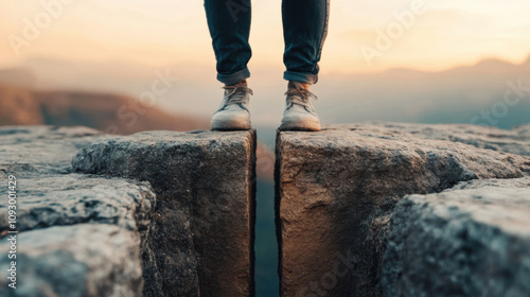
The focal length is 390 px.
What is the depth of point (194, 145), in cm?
84.2
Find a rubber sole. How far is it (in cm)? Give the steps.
Position in the image: (230, 125)
Opposite edges: (210, 125), (251, 126)
Size in pixels = sqrt((251 - 210)^2 + (126 - 125)^2) = 41 px
True size ≈ 10.8 cm
Depth = focal length * true size / size in pixels = 390 * 10.8 / 41 = 102.7 cm
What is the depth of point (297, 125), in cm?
102.7
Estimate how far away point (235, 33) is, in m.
1.004
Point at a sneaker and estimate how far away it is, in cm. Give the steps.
Position in the image: (233, 109)
Opposite edges: (225, 129), (244, 83)
Size in pixels = sqrt((244 - 225)^2 + (129 - 83)^2) = 50 px
True size ≈ 13.5 cm
Depth = focal length * true size / size in pixels = 390 * 13.5 / 50 = 105.3 cm
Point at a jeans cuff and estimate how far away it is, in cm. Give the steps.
Position in the image: (234, 76)
Opposite edges: (217, 80), (249, 73)
Size in pixels = sqrt((249 - 217)^2 + (80 - 73)^2) = 33 px
True size ≈ 8.9 cm
Depth = focal length * true size / size in pixels = 390 * 8.9 / 33 = 105.2 cm
